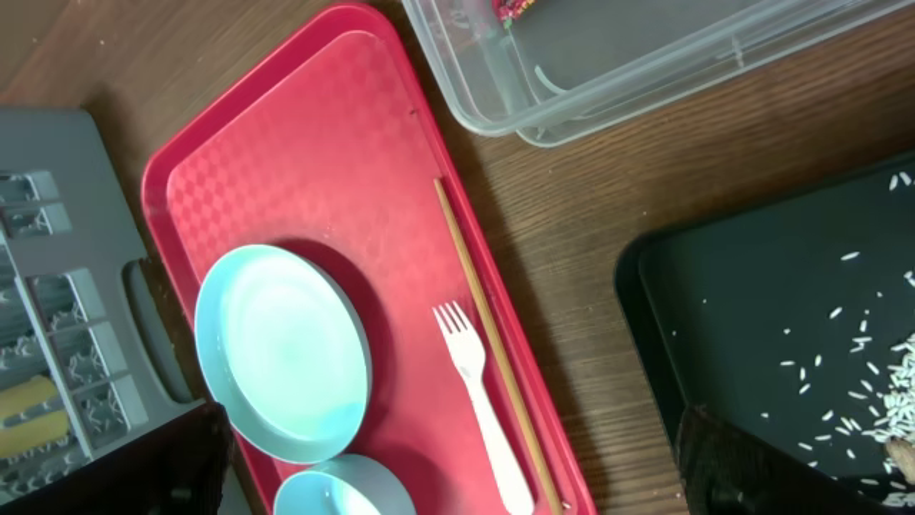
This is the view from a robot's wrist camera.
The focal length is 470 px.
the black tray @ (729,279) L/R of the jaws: right
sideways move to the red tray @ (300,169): 11.9 cm left
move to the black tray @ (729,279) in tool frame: 14.7 cm right; 4.3 cm down; 14.8 cm forward
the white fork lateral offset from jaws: 0.5 cm right
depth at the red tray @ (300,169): 35.7 cm
